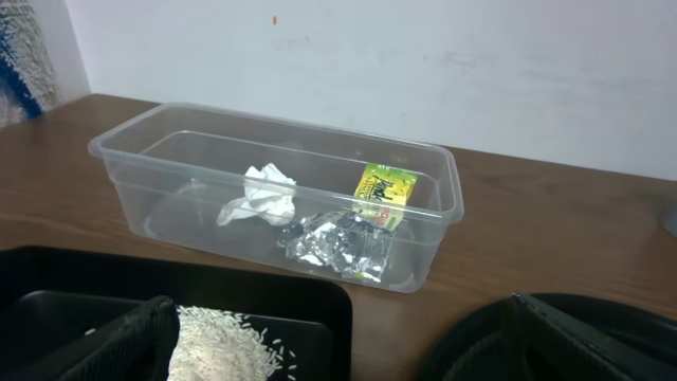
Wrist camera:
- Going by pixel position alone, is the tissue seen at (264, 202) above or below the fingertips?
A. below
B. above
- B
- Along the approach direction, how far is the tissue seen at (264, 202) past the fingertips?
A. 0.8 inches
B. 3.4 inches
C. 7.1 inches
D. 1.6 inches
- C
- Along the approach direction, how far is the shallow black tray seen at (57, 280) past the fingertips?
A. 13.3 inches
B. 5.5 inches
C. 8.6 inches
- B
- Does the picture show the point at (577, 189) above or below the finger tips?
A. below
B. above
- B
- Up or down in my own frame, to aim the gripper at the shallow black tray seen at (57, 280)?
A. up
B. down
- B
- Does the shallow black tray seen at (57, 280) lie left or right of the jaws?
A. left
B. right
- A
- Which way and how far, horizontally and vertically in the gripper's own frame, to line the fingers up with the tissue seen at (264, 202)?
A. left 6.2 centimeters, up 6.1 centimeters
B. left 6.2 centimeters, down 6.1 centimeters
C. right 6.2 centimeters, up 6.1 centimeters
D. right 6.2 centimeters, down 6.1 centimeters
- B
